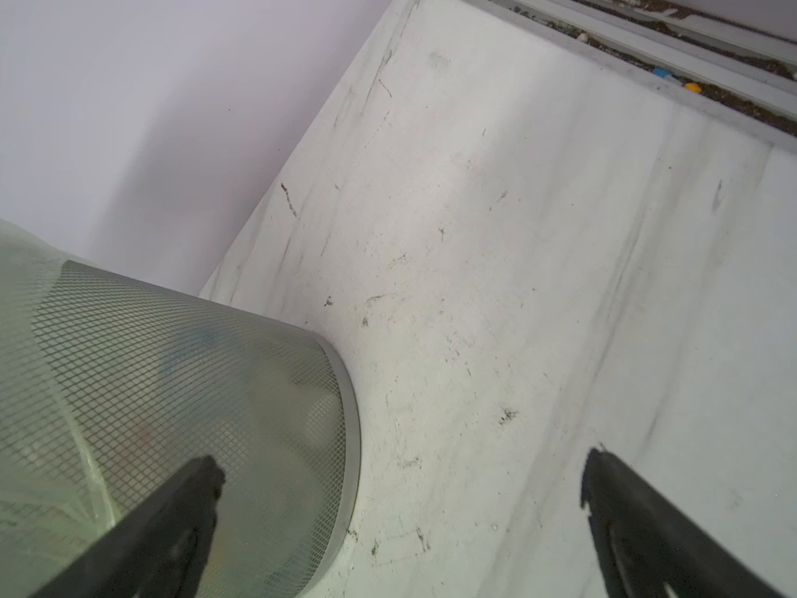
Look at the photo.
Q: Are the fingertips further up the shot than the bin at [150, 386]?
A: no
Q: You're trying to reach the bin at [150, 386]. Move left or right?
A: left
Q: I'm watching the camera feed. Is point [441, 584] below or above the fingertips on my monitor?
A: below
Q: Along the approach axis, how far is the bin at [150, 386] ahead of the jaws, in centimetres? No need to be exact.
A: approximately 9 centimetres
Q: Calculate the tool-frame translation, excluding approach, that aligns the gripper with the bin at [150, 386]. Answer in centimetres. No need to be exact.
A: 13 centimetres left, then 7 centimetres down
